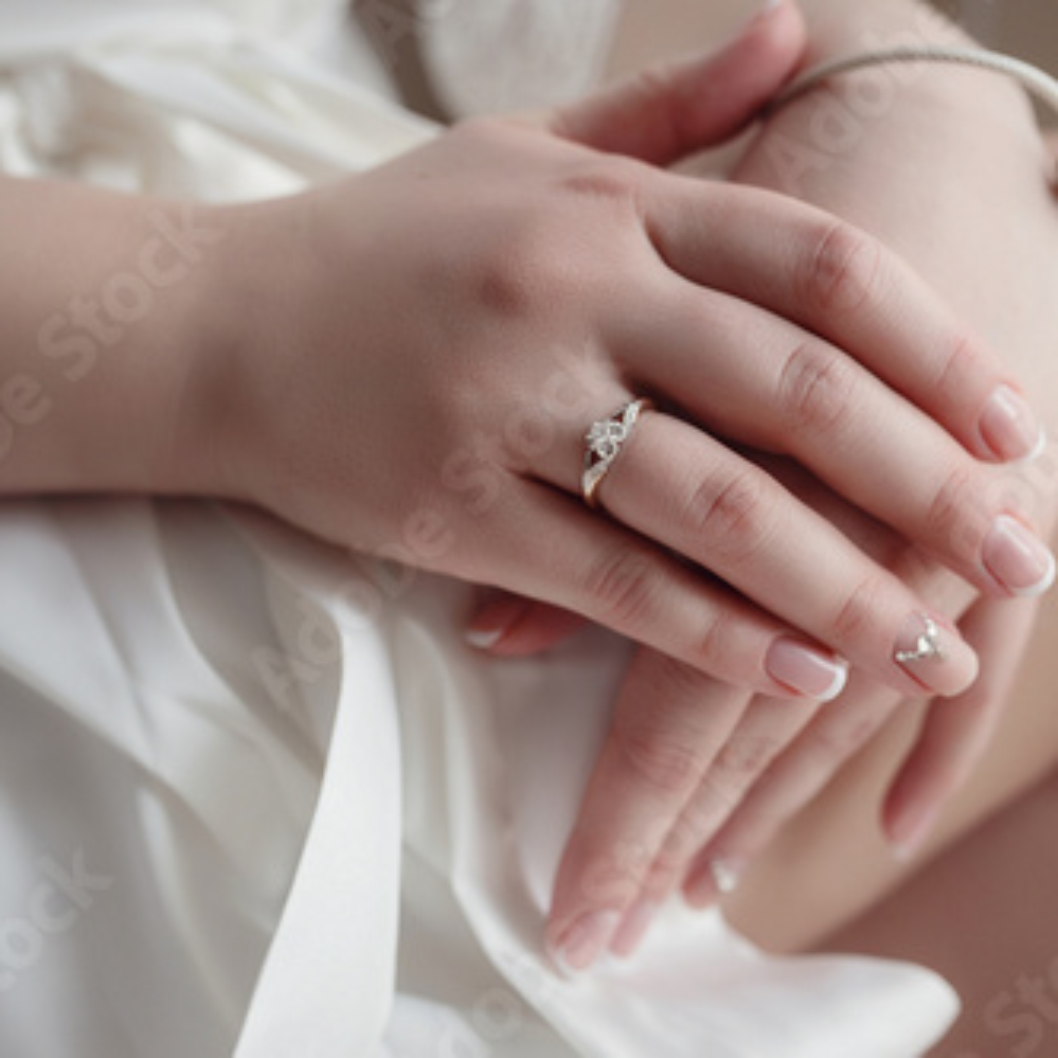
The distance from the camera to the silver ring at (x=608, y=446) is 12.6 in.
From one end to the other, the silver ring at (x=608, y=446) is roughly 0.7 in.
